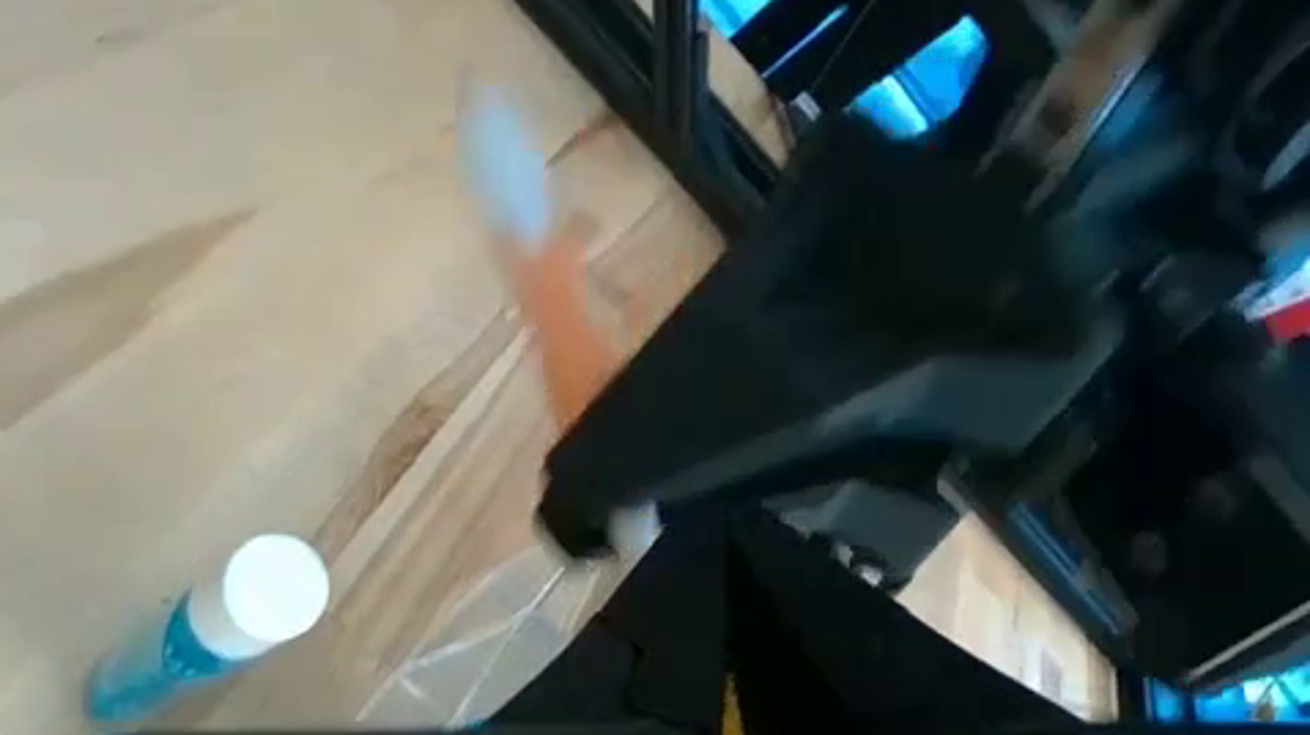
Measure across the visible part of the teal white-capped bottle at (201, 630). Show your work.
Real span ~ 2.0 cm
Edges: (182, 596), (225, 673)
Span in the image = sqrt((225 - 182)**2 + (673 - 596)**2) = 88 px
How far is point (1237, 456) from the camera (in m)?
0.137
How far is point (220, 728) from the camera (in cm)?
24.9
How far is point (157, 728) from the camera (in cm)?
23.8
